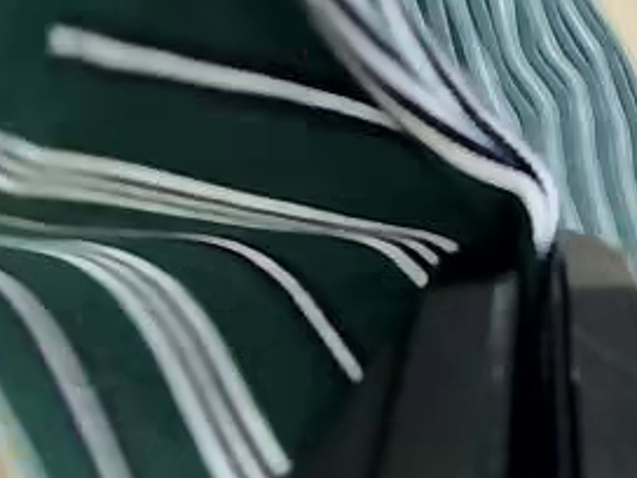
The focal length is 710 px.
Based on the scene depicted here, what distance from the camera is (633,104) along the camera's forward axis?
0.351 metres

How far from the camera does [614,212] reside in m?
0.318

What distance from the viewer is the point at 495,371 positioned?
6.5 centimetres

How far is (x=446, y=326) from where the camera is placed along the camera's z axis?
6.9 centimetres
